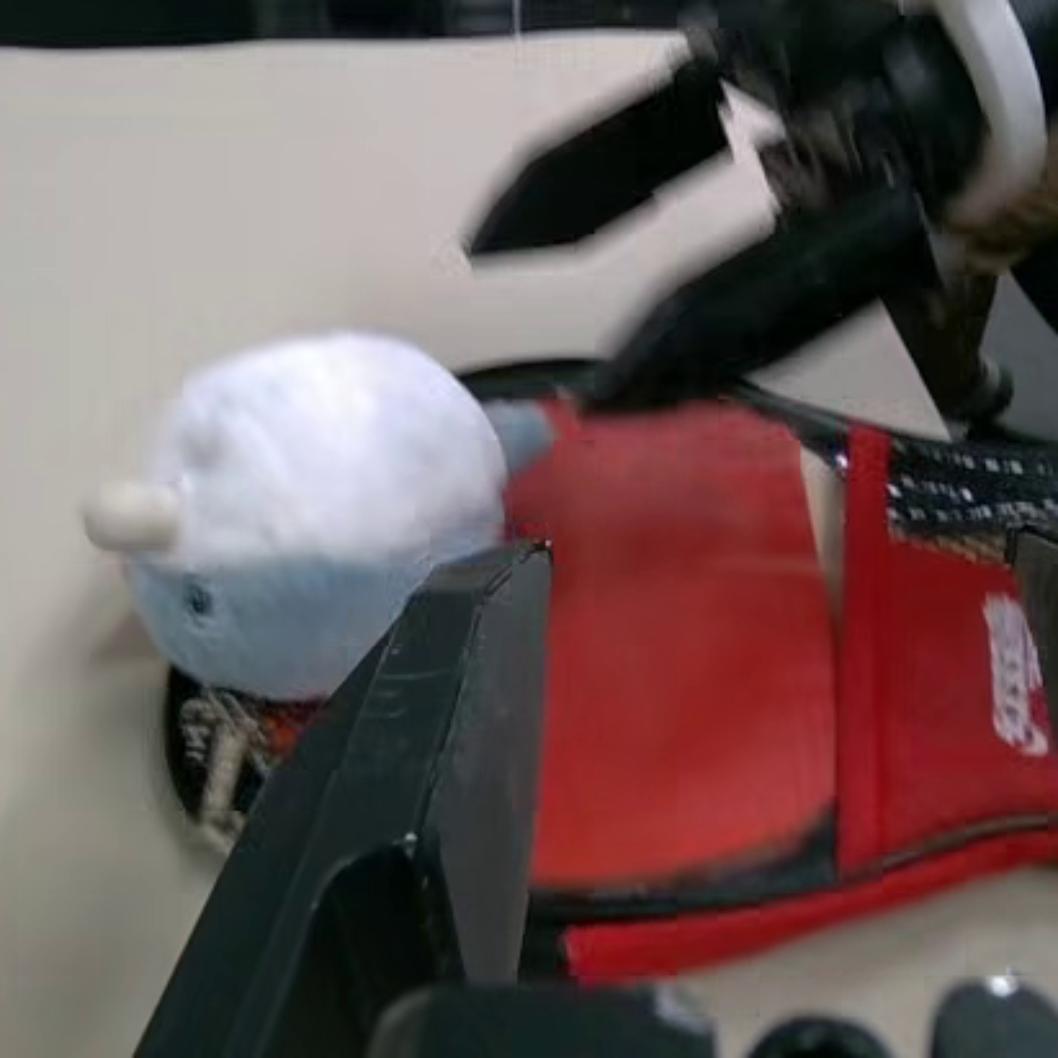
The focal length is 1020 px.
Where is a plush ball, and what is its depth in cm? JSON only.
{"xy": [320, 467], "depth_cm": 20.7}
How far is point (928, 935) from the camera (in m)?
0.22
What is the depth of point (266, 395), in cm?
21.1
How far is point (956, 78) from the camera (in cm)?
20.3
